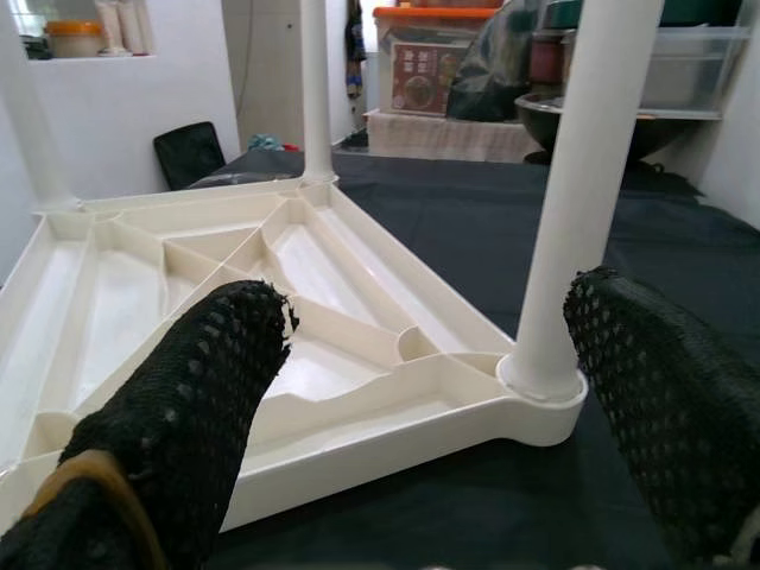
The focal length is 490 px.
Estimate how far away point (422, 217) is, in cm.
63.6
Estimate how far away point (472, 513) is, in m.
0.252
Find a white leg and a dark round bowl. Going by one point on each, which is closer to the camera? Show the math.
White leg: pixel (613, 52), depth ≈ 19.4 cm
Dark round bowl: pixel (539, 112), depth ≈ 93.0 cm
Comparison: 19.4 < 93.0
Closer to the camera: white leg
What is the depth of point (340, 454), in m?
0.241
